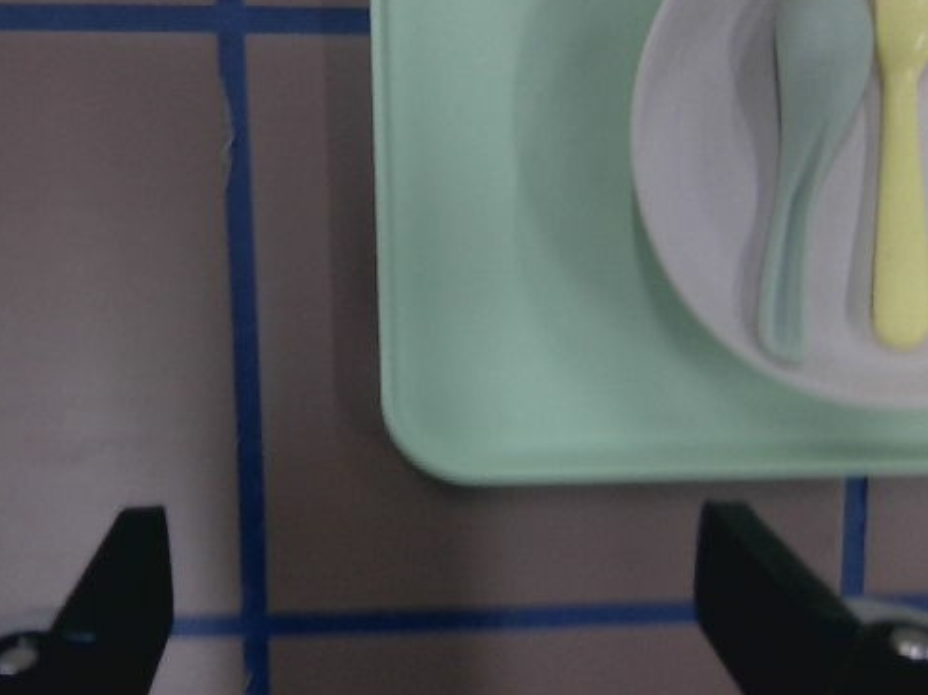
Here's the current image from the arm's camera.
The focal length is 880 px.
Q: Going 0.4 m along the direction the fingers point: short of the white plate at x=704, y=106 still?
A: No.
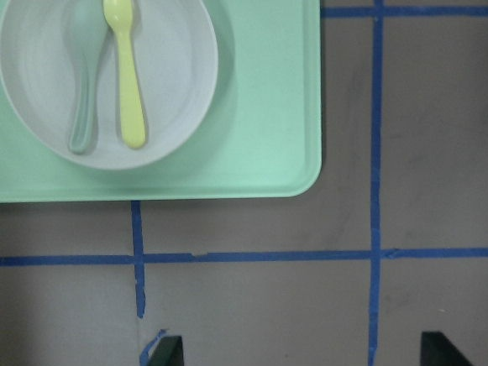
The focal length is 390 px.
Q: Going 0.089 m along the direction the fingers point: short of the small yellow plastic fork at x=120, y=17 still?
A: Yes.
